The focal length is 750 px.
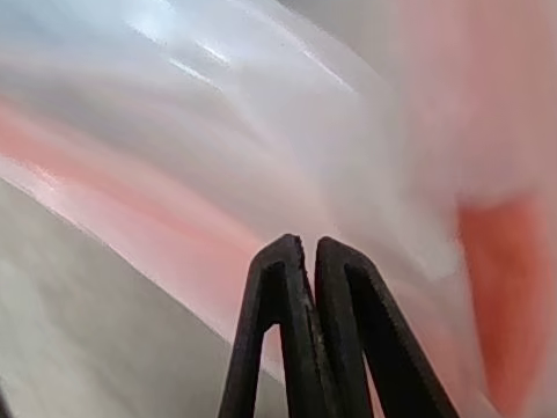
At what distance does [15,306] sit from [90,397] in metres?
0.120

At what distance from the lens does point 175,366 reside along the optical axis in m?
0.647

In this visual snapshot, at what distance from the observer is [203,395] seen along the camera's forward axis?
2.138 ft

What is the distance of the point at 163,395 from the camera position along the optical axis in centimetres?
67.9

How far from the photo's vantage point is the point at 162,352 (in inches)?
25.35

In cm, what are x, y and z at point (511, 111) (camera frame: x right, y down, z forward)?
(12.6, -5.2, 42.0)

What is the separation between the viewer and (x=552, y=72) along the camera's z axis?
408 mm

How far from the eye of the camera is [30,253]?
661 millimetres

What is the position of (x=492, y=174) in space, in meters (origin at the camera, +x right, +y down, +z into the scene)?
(0.121, -0.019, 0.434)

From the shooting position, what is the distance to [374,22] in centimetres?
41.4

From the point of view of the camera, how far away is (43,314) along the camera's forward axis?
27.61 inches

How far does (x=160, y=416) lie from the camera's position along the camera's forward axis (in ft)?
2.299

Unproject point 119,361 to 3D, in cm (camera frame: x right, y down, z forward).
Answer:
(-14.9, 14.3, 68.5)
